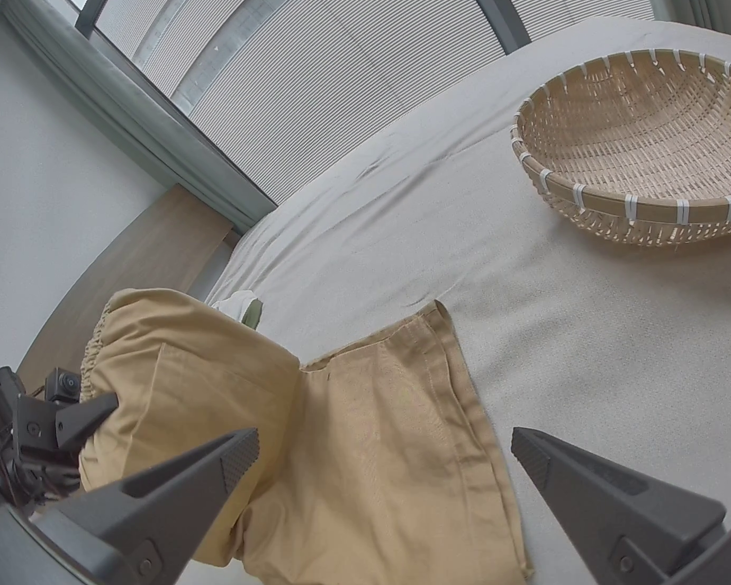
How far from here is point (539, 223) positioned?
0.238m

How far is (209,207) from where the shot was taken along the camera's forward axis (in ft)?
4.401

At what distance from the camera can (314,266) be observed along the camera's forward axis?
0.538 metres

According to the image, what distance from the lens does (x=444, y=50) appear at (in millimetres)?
851

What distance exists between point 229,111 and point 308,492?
4.900ft

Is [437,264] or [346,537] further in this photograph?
[437,264]

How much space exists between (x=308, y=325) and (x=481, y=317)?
0.276m

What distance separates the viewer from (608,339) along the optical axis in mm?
140

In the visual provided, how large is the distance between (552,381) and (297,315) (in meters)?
0.396

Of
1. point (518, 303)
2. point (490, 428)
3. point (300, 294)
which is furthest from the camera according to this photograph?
point (300, 294)

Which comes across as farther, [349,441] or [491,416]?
[349,441]

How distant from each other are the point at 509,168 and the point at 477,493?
36.9cm

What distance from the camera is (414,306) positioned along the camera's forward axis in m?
0.293

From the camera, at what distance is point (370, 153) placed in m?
0.828

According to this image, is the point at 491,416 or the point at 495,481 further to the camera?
the point at 491,416

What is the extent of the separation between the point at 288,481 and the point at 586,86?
1.885ft

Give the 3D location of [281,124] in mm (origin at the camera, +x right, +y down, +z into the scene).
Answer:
(-397, -776, 1132)

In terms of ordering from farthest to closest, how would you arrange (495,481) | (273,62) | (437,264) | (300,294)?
1. (273,62)
2. (300,294)
3. (437,264)
4. (495,481)

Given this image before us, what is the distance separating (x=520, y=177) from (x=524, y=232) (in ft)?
0.347

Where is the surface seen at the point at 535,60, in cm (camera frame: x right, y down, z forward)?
(45.7, -64.4, 52.6)

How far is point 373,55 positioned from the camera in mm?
901

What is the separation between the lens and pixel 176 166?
1.137 meters

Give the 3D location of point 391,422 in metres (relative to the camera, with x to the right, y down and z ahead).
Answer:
(0.022, 0.114, 0.226)
